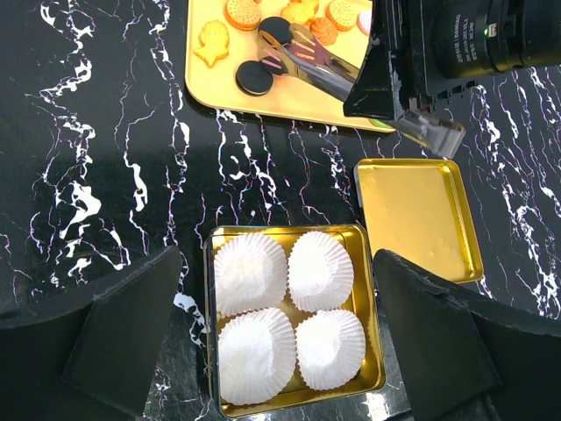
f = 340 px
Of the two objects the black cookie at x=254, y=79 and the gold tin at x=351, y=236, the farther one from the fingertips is the black cookie.
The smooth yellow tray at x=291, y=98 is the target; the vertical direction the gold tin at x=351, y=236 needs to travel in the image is up.
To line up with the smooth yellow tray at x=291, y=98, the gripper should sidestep right.
